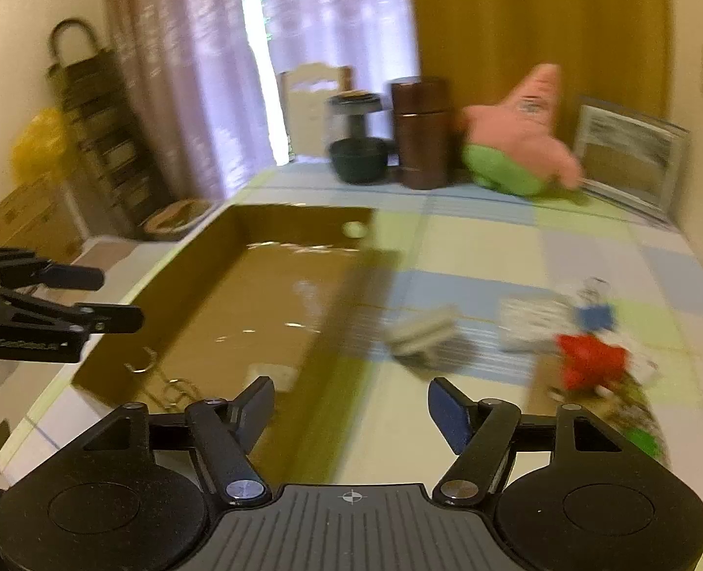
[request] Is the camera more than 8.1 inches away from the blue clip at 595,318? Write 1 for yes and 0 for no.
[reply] 1
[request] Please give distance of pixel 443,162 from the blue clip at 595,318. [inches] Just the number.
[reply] 15.5
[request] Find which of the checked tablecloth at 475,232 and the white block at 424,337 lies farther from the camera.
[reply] checked tablecloth
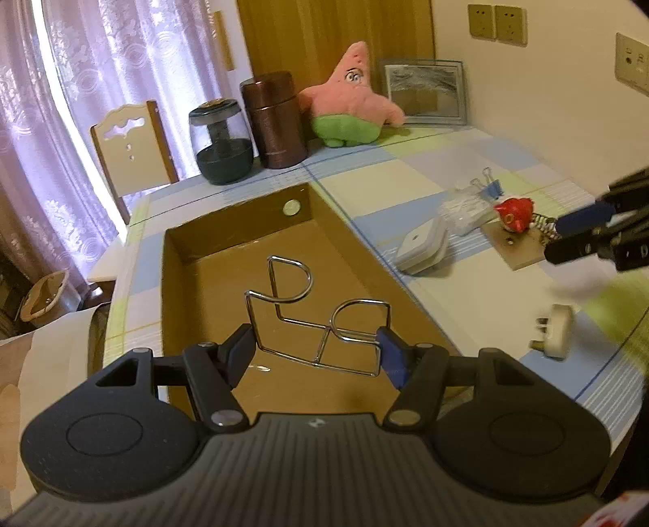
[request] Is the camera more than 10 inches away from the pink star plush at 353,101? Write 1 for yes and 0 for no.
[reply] 1
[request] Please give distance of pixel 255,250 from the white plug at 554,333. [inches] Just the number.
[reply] 14.9
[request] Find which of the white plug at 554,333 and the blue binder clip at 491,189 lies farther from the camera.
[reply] blue binder clip
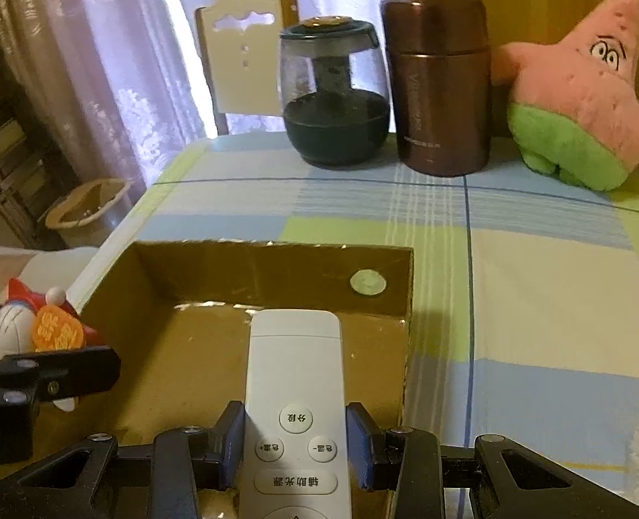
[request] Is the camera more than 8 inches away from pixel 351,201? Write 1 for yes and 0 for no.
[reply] 1
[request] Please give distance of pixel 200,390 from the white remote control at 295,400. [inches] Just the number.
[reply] 6.2
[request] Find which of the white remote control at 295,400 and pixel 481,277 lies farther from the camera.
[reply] pixel 481,277
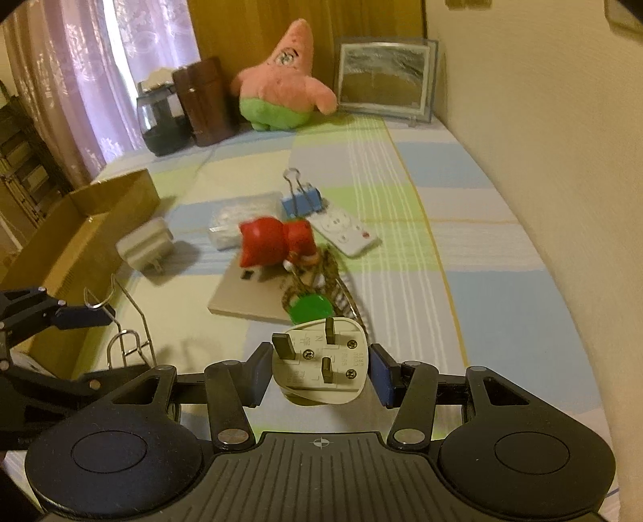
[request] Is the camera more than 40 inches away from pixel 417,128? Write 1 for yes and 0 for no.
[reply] 0
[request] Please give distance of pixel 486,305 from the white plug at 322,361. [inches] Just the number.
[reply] 6.8
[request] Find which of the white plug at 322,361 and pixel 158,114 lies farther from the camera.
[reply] pixel 158,114
